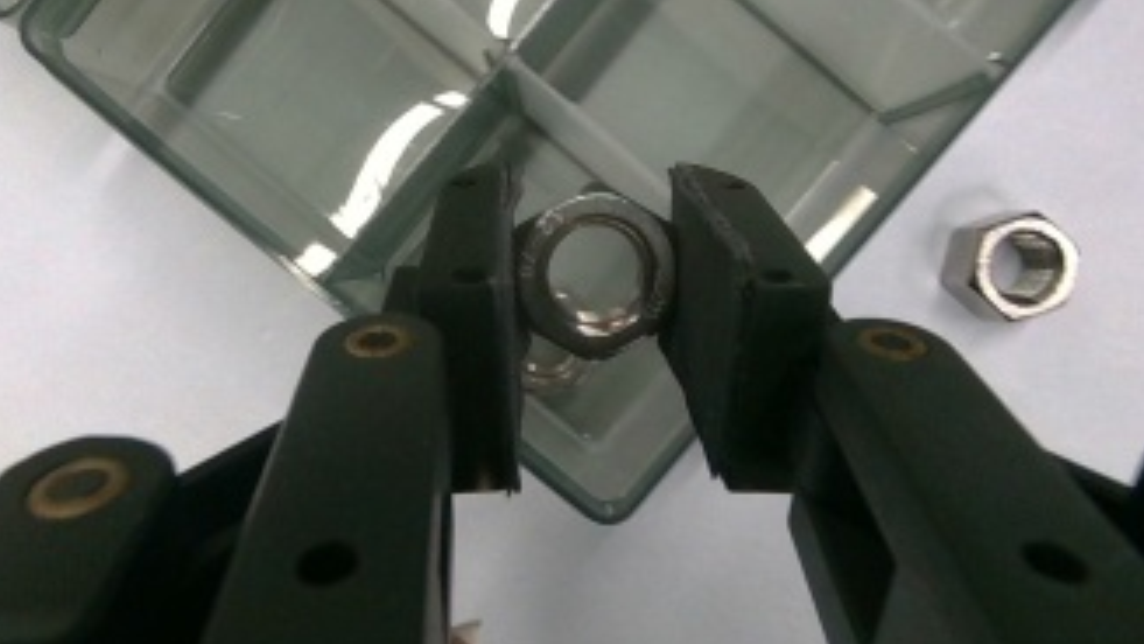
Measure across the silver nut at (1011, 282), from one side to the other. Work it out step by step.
Physical size ≈ 2.1 cm
Edges: (1011, 215), (1011, 320)
Size in the image = 320 − 215 = 105 px
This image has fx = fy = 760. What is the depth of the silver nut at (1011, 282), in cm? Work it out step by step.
Distance = focal length × physical size / size in the image = 760 × 2.1 / 105 = 15.2 cm
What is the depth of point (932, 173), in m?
0.162
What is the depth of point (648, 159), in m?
0.163
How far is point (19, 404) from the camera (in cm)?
16.7
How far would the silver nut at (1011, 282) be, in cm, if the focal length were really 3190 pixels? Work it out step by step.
Distance = focal length × physical size / size in the image = 3190 × 2.1 / 105 = 63.8 cm
